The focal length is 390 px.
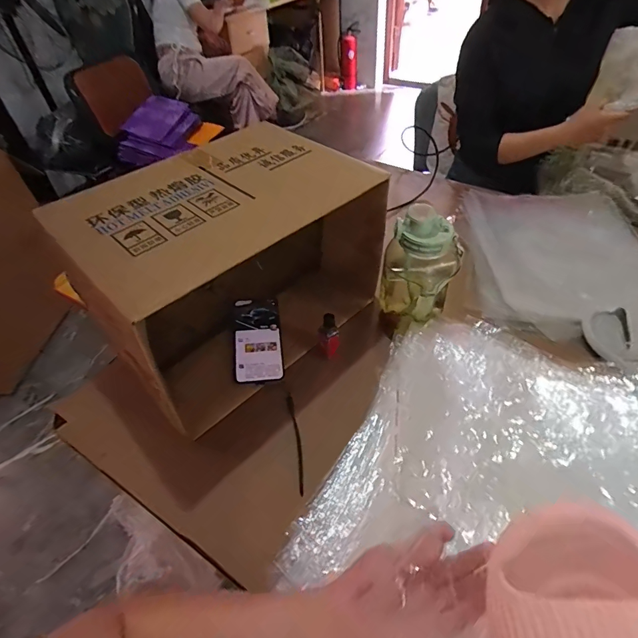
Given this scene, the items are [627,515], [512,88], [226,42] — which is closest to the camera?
[627,515]

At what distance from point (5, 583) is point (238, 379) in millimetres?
1087

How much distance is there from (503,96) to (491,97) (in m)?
0.029

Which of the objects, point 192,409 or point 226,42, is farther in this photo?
point 226,42

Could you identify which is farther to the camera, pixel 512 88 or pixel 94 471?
pixel 94 471

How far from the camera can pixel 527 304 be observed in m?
0.691

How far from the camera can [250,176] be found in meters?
0.550

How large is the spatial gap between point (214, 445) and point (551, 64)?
3.740 feet

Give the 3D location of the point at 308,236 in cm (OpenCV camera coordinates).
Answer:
(-1.9, -14.3, 67.6)

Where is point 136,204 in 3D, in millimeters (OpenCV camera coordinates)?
(-233, -147, 501)

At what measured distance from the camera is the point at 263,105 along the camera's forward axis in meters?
2.337

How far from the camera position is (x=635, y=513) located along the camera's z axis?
1.399 feet

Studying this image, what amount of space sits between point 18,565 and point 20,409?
1.814 ft

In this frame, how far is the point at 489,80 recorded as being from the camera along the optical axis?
1005 millimetres

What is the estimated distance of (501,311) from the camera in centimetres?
69.0

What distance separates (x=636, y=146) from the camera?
998mm

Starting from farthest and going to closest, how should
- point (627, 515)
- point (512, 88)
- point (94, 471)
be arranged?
point (94, 471) → point (512, 88) → point (627, 515)

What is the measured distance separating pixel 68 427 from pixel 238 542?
28.9 centimetres

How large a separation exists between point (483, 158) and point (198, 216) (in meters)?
0.941

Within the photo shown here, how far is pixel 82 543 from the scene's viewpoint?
1090 millimetres

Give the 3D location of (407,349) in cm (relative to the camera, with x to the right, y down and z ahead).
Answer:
(12.9, 4.5, 57.6)

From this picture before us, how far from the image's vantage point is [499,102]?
102.5cm

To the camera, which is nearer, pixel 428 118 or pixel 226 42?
pixel 428 118
